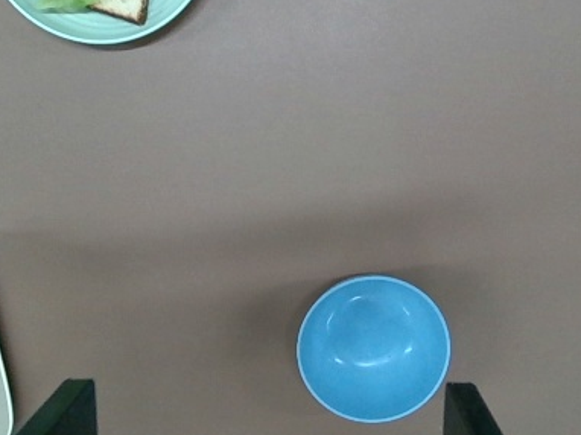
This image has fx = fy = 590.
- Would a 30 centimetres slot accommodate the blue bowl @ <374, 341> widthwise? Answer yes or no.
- Yes
